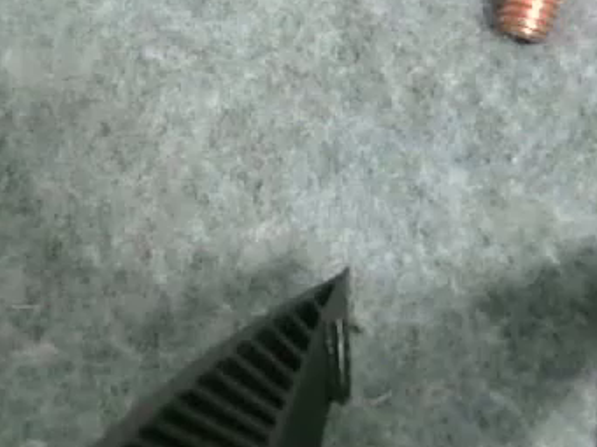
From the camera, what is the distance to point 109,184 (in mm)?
146

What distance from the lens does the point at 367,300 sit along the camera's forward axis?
0.131 m

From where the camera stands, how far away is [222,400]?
0.336 ft

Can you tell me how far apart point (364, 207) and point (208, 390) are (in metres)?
0.042

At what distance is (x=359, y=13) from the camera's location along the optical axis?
0.130 metres

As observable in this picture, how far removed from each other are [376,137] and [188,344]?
4.9cm

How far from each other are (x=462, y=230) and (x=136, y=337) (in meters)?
0.061

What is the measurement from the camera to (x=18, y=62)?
152mm

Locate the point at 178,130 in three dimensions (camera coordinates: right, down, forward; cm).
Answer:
(-2.1, -1.6, 14.2)

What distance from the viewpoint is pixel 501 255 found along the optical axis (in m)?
0.123

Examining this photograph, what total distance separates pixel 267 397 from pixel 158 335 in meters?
0.044

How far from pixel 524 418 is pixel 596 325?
0.060 ft

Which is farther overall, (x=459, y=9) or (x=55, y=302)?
(x=55, y=302)

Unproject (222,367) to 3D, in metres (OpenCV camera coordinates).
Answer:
(-0.010, 0.019, 0.108)

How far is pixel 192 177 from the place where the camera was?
0.141m

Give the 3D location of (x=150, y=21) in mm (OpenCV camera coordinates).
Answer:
(-26, -36, 143)

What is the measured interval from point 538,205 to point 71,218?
83mm

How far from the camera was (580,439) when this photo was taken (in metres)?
0.120

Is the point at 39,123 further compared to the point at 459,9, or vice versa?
the point at 39,123

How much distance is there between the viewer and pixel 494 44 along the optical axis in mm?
123
